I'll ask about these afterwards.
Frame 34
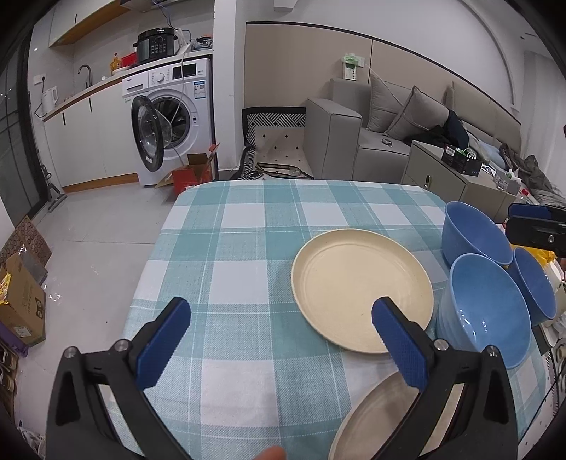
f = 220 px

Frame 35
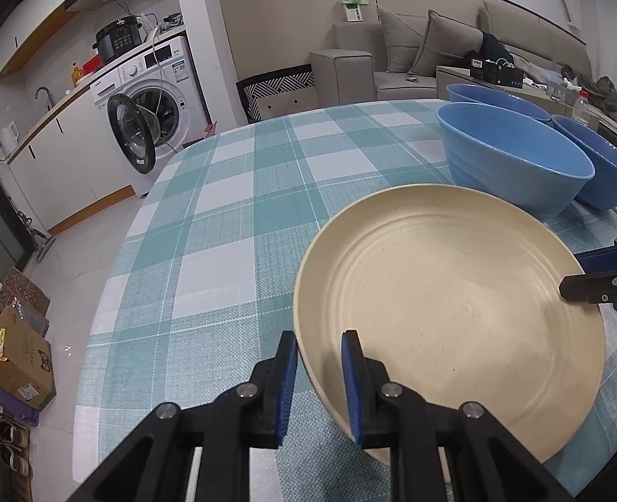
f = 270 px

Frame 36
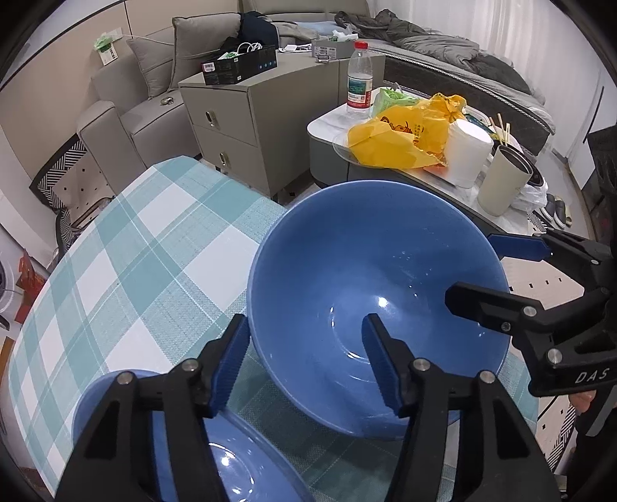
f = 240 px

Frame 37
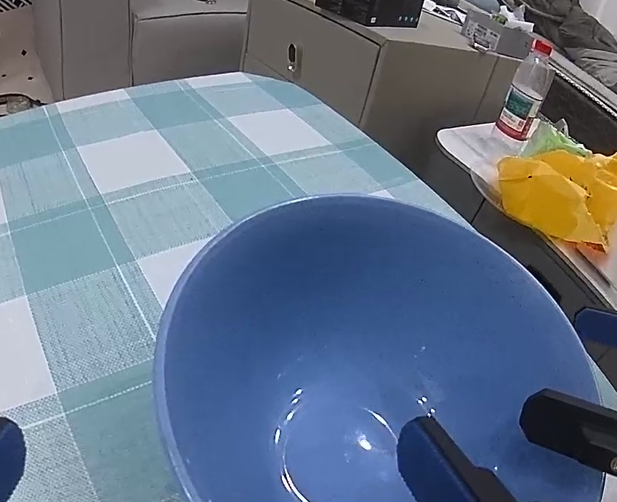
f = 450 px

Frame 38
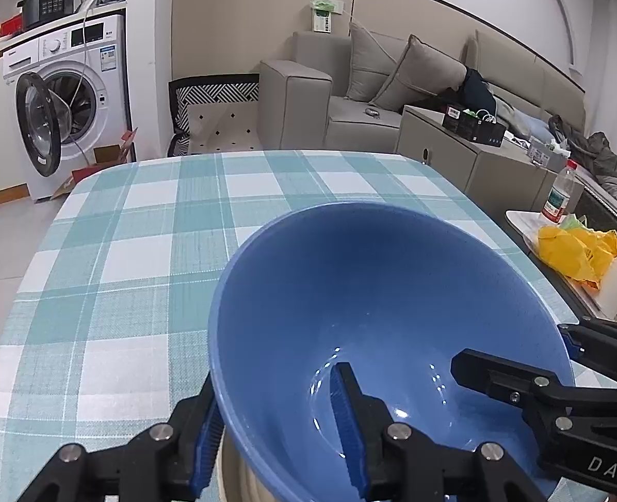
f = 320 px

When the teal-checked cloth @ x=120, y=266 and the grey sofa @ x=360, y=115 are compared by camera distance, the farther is the grey sofa.
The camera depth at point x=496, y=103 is 134.9 cm.
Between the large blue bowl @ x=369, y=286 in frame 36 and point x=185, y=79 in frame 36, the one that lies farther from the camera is point x=185, y=79 in frame 36.
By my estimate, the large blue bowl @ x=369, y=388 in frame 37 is 20.7 cm from the camera.
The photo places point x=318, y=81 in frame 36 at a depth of 56.0 cm.
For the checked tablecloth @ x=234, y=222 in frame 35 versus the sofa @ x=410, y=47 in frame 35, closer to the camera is the checked tablecloth.
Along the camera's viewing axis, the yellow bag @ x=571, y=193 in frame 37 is 49.8 cm out.
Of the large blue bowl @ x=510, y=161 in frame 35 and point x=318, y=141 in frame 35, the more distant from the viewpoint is point x=318, y=141 in frame 35.
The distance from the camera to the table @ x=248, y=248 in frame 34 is 33.0 cm.
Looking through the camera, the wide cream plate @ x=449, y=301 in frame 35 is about 15.5 cm away.
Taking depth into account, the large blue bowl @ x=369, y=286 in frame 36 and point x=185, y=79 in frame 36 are 89.0 cm apart.
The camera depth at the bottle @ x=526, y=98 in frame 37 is 70.5 cm.
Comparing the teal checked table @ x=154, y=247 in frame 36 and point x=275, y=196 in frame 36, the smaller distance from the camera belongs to the teal checked table @ x=154, y=247 in frame 36.
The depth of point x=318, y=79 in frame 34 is 142.0 cm.
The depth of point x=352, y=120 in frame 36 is 55.8 cm.
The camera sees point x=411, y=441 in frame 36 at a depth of 4.3 cm.
